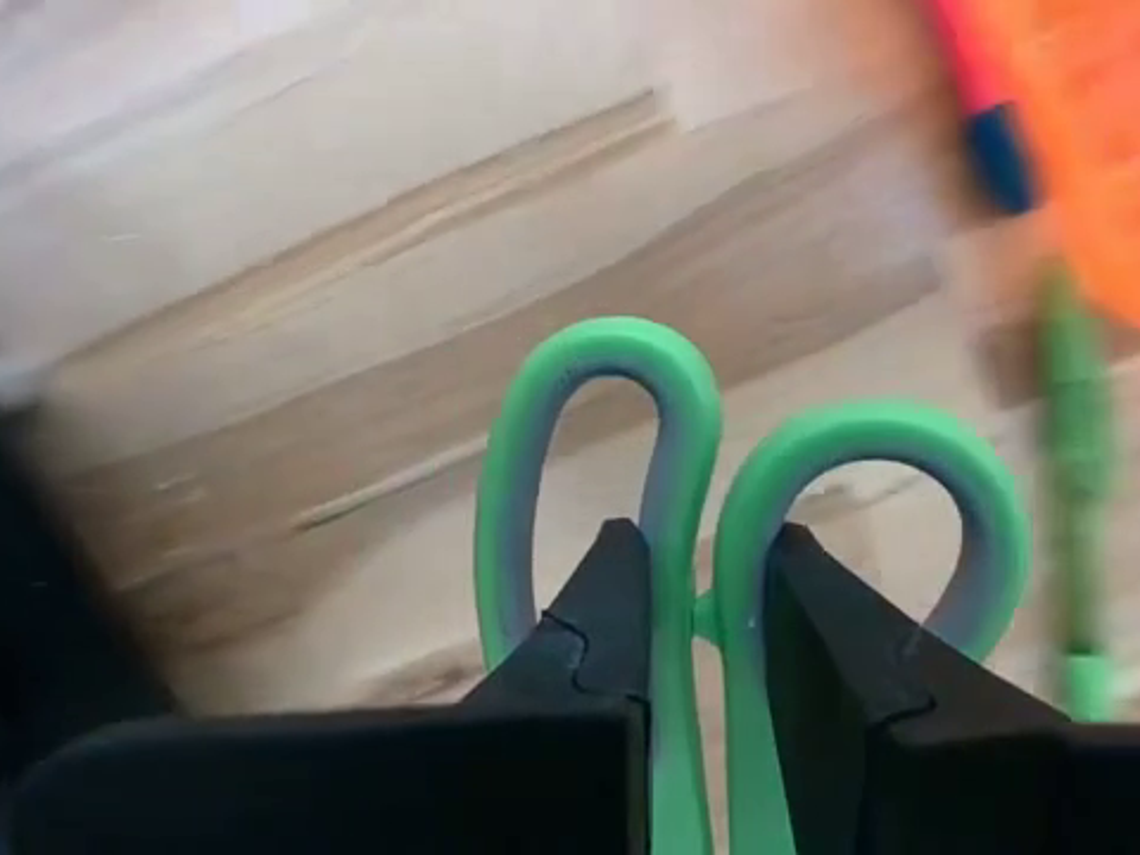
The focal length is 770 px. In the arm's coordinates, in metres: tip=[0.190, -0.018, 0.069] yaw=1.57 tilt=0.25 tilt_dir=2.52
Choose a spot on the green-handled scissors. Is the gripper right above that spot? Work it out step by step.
Green-handled scissors: at (792, 452)
Where the gripper would land: (729, 568)
Error right in the picture: about 0.005 m
Error up in the picture: about 0.019 m
Picture right, in the arm's axes = (cos(yaw), sin(yaw)) = (cos(1.57), sin(1.57)) = (0.001, 1.000)
Picture up, in the arm's axes = (-sin(yaw), cos(yaw)) = (-1.000, 0.001)
Move = error right * picture right + error up * picture up = 0.005 * (0.001, 1.000) + 0.019 * (-1.000, 0.001) = (-0.019, 0.005) m
Target = tip + move = (0.190, -0.018) + (-0.019, 0.005) = (0.171, -0.013) m
Length of the move = sqrt((-0.019)^2 + 0.005^2) = 0.01965 m
Lined up (within 0.02 m)? 0.01965 < 0.02, so yes
